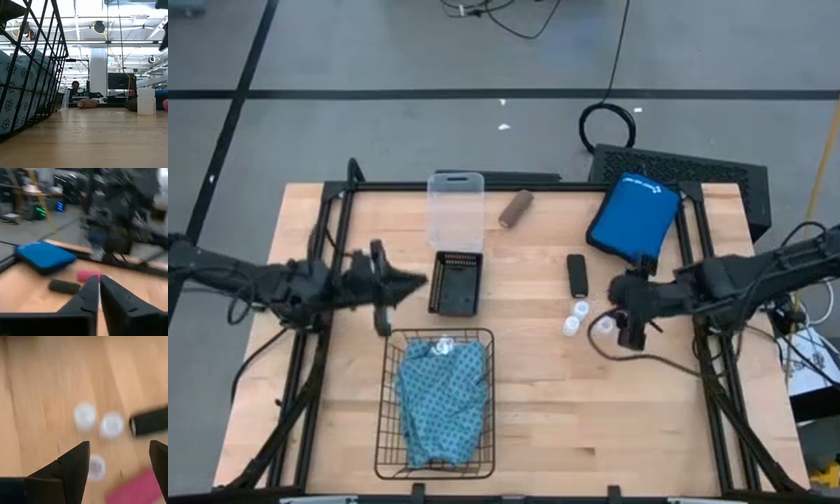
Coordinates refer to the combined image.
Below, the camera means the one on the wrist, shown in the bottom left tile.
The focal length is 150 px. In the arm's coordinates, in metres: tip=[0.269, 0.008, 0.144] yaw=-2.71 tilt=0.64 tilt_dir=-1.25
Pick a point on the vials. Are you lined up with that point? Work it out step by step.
Vials: at (111, 424)
Spot straight below the gripper: (103, 455)
Offset right in the image ≈ 0.014 m
Offset up in the image ≈ 0.053 m
Image right, in the arm's axes = (cos(yaw), sin(yaw)) = (cos(-2.71), sin(-2.71)) = (-0.908, -0.418)
Image up, in the arm's axes = (-sin(yaw), cos(yaw)) = (0.418, -0.908)
Move = offset right * image right + offset up * image up = 0.014 * (-0.908, -0.418) + 0.053 * (0.418, -0.908) = (0.009, -0.054) m
New position = tip + move = (0.269, 0.008) + (0.009, -0.054) = (0.278, -0.046) m
Distance to move = sqrt(0.009^2 + (-0.054)^2) = 0.055 m
Lined up (within 0.02 m)? 0.055 >= 0.02, so no
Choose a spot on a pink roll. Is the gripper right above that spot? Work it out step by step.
Pink roll: at (136, 487)
Spot straight below the gripper: (103, 455)
Offset right in the image ≈ 0.052 m
Offset up in the image ≈ -0.050 m
Image right, in the arm's axes = (cos(yaw), sin(yaw)) = (cos(-2.71), sin(-2.71)) = (-0.908, -0.418)
Image up, in the arm's axes = (-sin(yaw), cos(yaw)) = (0.418, -0.908)
Move = offset right * image right + offset up * image up = 0.052 * (-0.908, -0.418) + (-0.050) * (0.418, -0.908) = (-0.068, 0.024) m
New position = tip + move = (0.269, 0.008) + (-0.068, 0.024) = (0.201, 0.032) m
Distance to move = sqrt((-0.068)^2 + 0.024^2) = 0.072 m
Lined up (within 0.02 m)? 0.072 >= 0.02, so no
